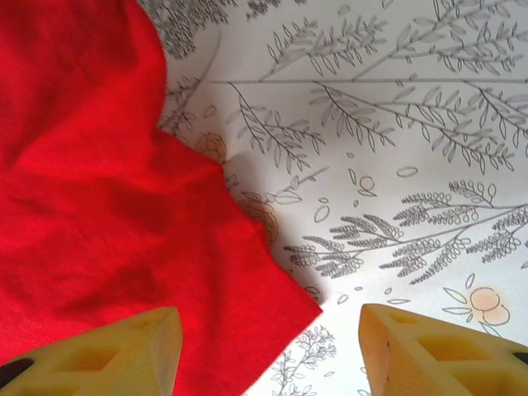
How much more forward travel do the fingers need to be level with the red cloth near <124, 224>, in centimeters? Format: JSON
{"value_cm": 6.4}
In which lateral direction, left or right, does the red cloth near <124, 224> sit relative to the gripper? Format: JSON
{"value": "left"}
